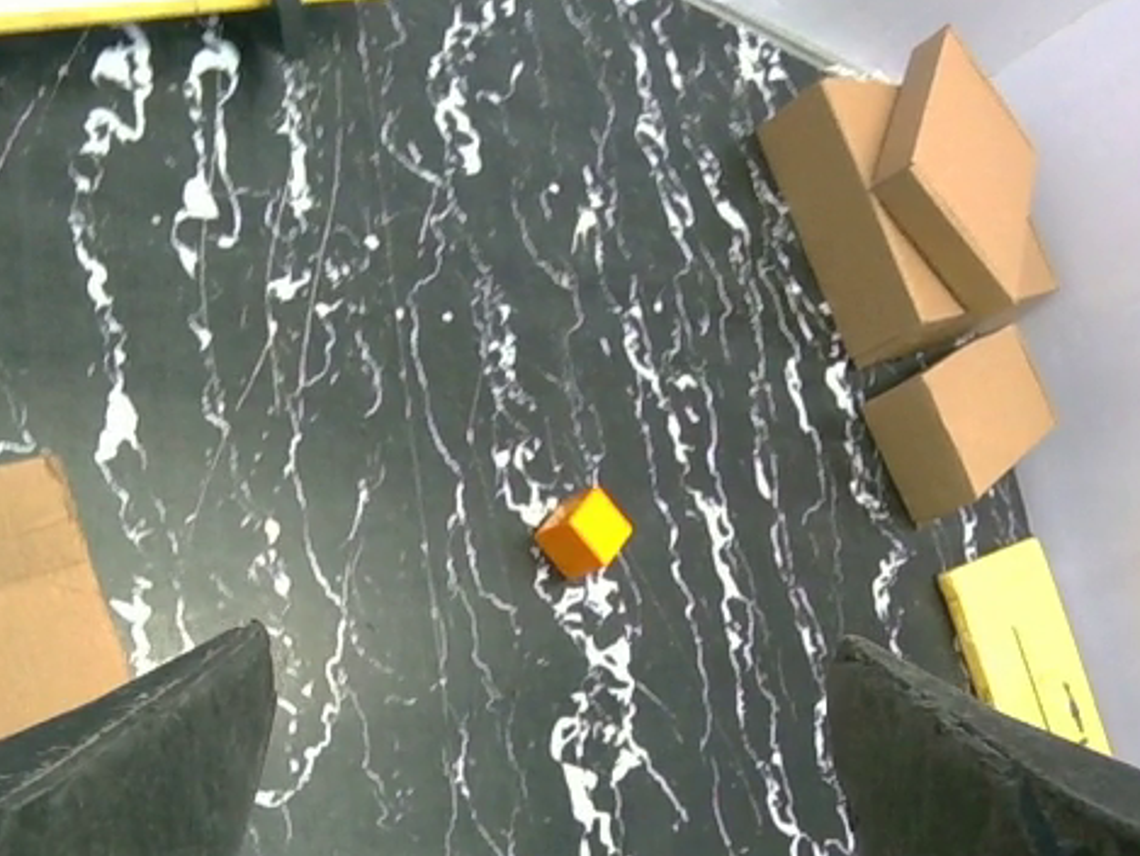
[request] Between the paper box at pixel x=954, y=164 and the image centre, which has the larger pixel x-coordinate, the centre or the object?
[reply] the object
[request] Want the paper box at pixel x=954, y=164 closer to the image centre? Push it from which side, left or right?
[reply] right
